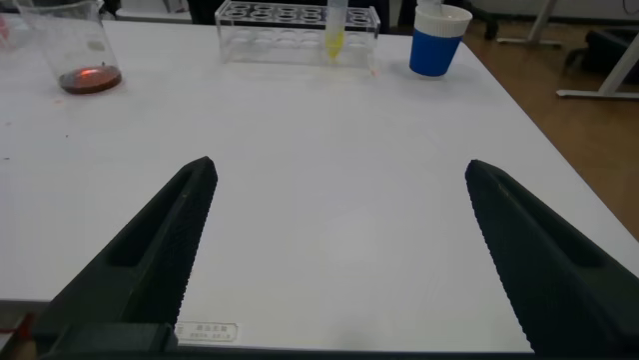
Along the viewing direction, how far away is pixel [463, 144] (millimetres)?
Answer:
377 mm
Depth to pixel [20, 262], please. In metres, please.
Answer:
0.244 m
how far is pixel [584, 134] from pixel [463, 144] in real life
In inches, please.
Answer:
74.4 in
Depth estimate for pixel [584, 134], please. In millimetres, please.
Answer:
1745 mm
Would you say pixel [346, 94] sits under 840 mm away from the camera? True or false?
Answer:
true
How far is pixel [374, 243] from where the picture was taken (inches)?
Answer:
10.6 in
